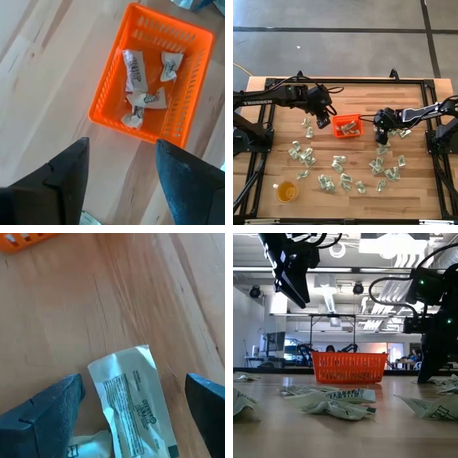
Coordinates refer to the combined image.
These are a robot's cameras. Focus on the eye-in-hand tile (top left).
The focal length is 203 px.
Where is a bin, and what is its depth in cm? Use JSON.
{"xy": [155, 75], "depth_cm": 29.0}
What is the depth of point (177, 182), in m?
0.081
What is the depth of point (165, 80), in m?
0.281
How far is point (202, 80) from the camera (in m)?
0.234
